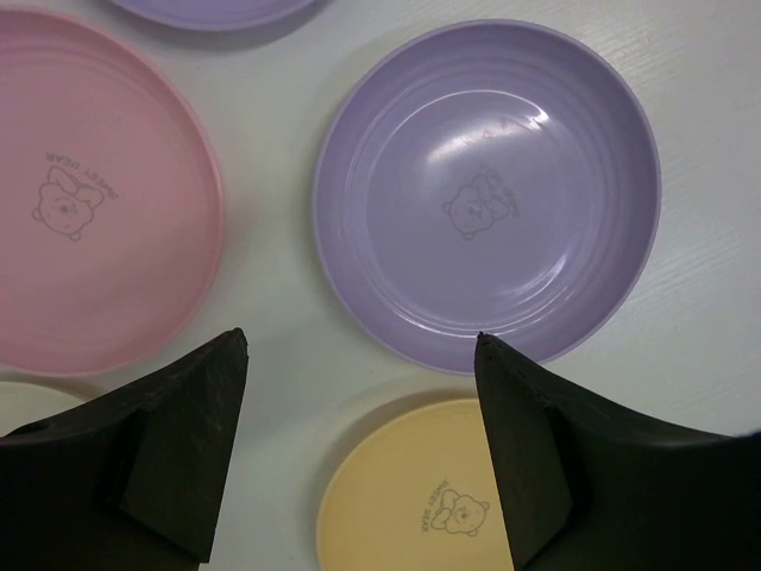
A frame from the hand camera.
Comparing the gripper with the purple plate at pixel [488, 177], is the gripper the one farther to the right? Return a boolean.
false
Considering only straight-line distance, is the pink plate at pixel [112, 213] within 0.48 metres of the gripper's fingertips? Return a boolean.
true
